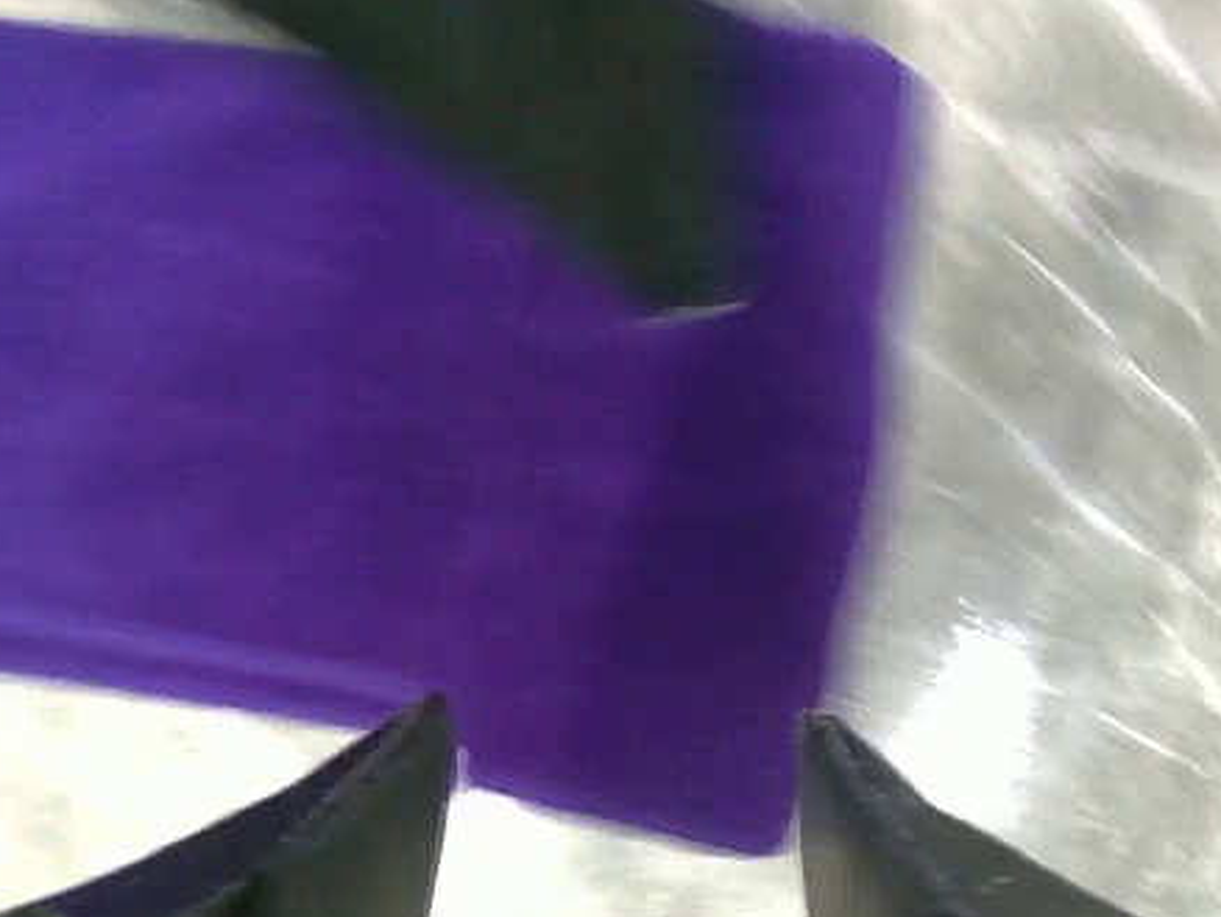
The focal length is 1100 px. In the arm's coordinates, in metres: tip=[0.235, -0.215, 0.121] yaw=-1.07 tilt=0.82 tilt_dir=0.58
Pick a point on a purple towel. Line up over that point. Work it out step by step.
Purple towel: pixel (182, 394)
Spot straight below the gripper: (682, 654)
Gap right in the picture ~ -0.117 m
Gap up in the picture ~ 0.059 m
Picture right, in the arm's axes = (cos(yaw), sin(yaw)) = (cos(-1.07), sin(-1.07)) = (0.480, -0.877)
Picture up, in the arm's axes = (-sin(yaw), cos(yaw)) = (0.877, 0.480)
Move = gap right * picture right + gap up * picture up = -0.117 * (0.480, -0.877) + 0.059 * (0.877, 0.480) = (-0.004, 0.131) m
Goal = tip + move = (0.235, -0.215) + (-0.004, 0.131) = (0.231, -0.084) m
Distance to move = sqrt((-0.004)**2 + 0.131**2) = 0.131 m
Lined up already (within 0.02 m)? 0.131 >= 0.02, so no
